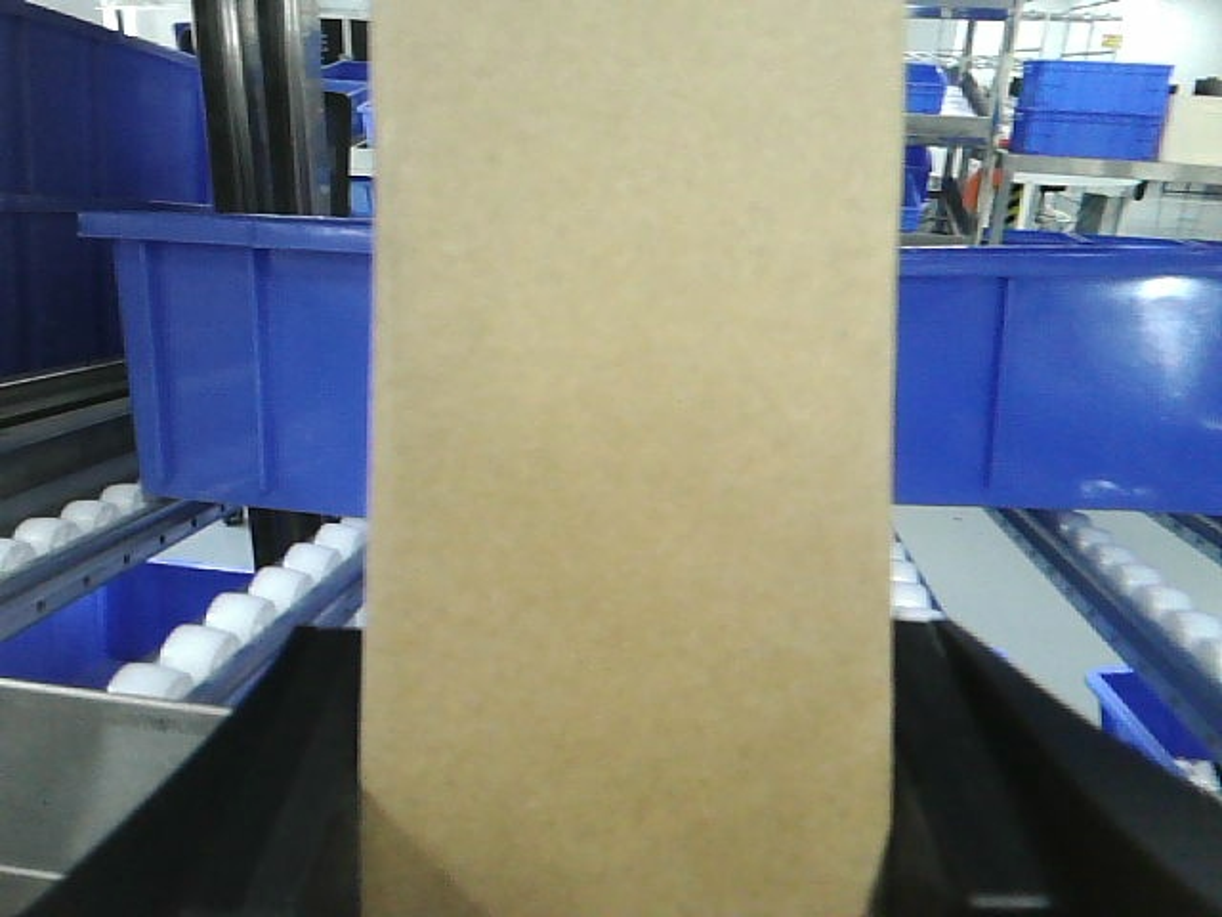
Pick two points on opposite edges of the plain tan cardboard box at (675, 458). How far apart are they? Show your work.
Real size ≈ 4.3 cm
Edges: (373, 454), (890, 462)
Apparent size = √((890 - 373)² + (462 - 454)²) = 517 px
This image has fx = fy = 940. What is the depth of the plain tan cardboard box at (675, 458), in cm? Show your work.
Distance = focal length · real size / apparent size = 940 · 4.3 / 517 = 7.8 cm
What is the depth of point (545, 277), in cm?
7.2
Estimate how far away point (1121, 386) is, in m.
0.584
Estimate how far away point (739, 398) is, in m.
0.074
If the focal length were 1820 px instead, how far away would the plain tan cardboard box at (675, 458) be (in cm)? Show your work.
Distance = focal length · real size / apparent size = 1820 · 4.3 / 517 = 15.1 cm
